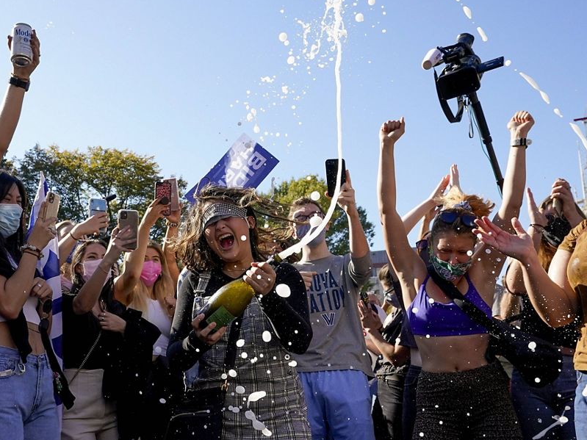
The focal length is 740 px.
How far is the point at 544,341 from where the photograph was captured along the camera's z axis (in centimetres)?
459

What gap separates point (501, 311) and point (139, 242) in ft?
9.01

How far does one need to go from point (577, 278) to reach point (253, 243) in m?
1.77

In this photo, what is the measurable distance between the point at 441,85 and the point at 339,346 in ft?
6.54

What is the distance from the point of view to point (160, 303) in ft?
20.7

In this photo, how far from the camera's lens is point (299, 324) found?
12.4 ft

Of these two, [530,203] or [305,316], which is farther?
[530,203]

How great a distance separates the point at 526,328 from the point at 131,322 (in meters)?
2.75

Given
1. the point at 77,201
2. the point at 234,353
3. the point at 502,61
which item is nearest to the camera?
the point at 234,353

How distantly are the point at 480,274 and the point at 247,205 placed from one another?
150 centimetres

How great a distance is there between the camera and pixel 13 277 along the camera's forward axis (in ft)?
12.0

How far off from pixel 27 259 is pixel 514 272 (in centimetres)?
313

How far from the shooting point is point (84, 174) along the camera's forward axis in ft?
112

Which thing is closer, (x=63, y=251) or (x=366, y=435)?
(x=366, y=435)

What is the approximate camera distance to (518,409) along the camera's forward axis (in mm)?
4893

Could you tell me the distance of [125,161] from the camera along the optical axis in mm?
33745

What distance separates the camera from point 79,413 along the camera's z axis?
4.96m

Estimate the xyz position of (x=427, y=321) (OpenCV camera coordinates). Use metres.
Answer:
(0.80, 0.60, 4.48)

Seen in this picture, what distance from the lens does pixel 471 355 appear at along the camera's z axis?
14.4 ft

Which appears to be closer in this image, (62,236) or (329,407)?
(329,407)

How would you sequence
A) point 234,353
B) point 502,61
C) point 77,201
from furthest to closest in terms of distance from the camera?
point 77,201 → point 502,61 → point 234,353

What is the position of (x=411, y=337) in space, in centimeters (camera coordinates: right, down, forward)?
(91, 91, 584)

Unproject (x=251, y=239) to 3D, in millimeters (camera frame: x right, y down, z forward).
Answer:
(-248, 112, 4341)
